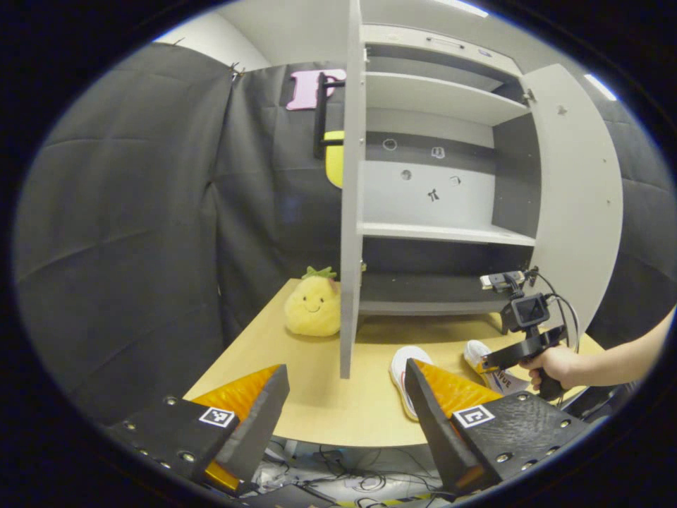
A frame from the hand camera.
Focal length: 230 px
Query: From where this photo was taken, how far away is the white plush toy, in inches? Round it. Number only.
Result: Not in view.
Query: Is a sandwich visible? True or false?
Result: False.
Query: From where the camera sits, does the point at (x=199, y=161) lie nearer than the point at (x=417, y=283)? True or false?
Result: False.
